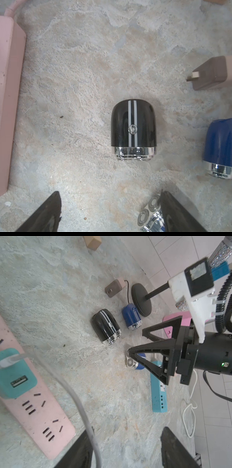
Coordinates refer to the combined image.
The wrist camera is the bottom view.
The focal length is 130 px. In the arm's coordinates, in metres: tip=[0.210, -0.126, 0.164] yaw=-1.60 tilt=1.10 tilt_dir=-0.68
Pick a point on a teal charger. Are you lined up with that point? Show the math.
Teal charger: at (8, 372)
Spot straight below the gripper: (51, 419)
Gap right in the picture ~ -0.062 m
Gap up in the picture ~ 0.044 m
Picture right, in the arm's axes = (cos(yaw), sin(yaw)) = (cos(-1.60), sin(-1.60)) = (-0.029, -1.000)
Picture up, in the arm's axes = (-sin(yaw), cos(yaw)) = (1.000, -0.029)
Move = gap right * picture right + gap up * picture up = -0.062 * (-0.029, -1.000) + 0.044 * (1.000, -0.029) = (0.046, 0.061) m
New position = tip + move = (0.210, -0.126) + (0.046, 0.061) = (0.256, -0.065) m
Length of the move = sqrt(0.046**2 + 0.061**2) = 0.076 m
Lined up (within 0.02 m)? 0.076 >= 0.02, so no
